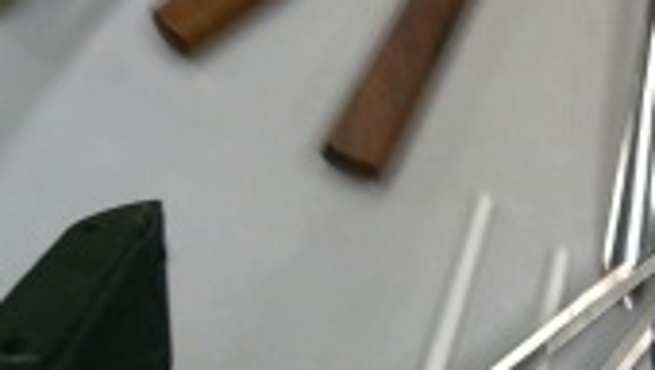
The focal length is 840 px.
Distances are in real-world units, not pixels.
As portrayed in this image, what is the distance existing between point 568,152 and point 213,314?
0.095 meters

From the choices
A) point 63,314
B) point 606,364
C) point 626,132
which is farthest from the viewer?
point 626,132

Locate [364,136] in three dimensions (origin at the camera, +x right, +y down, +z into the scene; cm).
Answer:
(0.9, -1.1, 19.9)

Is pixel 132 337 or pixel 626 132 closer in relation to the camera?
pixel 132 337

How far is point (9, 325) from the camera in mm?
74

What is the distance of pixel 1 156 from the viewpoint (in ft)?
0.698

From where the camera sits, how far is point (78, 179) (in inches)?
8.24

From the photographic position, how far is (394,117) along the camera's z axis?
20.2 cm

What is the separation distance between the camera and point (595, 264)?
0.642 feet

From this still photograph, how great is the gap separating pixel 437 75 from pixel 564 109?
3.3 cm

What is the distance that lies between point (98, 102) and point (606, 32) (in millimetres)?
133

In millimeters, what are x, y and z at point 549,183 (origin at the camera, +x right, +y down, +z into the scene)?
(54, 0, 204)

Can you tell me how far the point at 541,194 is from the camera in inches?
7.98

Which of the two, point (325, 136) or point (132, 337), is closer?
point (132, 337)

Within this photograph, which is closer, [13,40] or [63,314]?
[63,314]

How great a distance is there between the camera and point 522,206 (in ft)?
0.662

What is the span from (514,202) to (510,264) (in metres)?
0.016

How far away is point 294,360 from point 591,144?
0.090m

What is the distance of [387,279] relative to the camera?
7.75 inches

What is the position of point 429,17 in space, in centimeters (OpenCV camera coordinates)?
(2.6, -4.2, 21.1)

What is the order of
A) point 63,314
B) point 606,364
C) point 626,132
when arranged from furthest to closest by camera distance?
point 626,132 → point 606,364 → point 63,314

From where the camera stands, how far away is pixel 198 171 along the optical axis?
209 millimetres

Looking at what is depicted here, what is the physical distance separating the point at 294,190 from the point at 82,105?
0.060 metres
